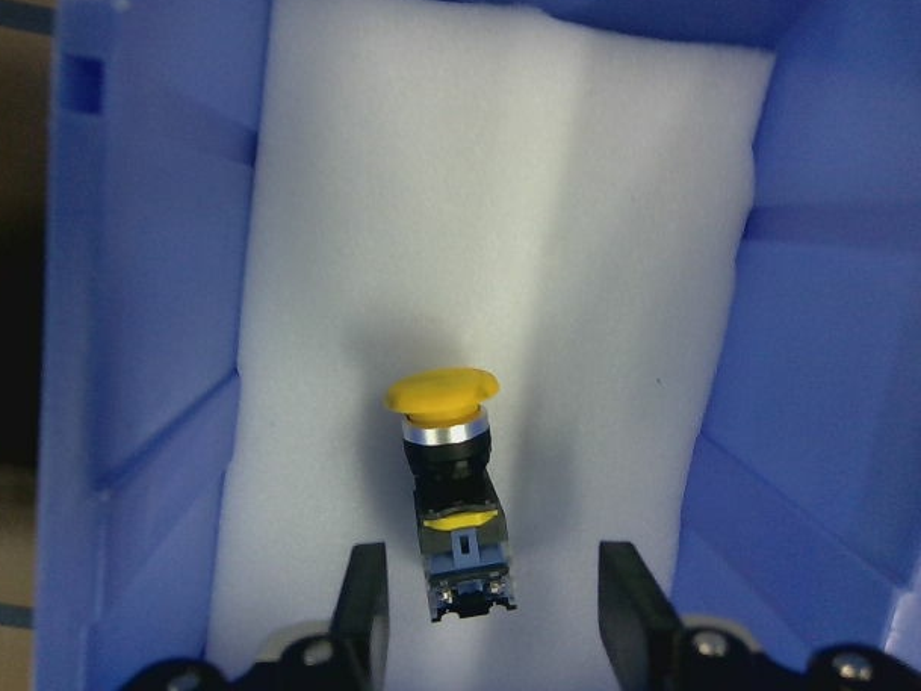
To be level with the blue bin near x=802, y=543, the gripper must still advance 0.04 m.
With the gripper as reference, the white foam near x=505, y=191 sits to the right.
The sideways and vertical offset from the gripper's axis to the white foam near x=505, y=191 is 0.01 m right and 0.10 m up.
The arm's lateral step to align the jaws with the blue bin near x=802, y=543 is 0.09 m right.
